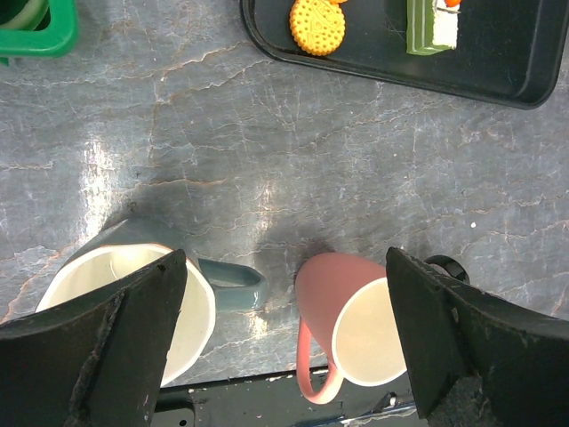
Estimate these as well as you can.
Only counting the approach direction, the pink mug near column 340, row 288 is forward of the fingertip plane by 3.8 cm.
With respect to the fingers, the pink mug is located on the right.
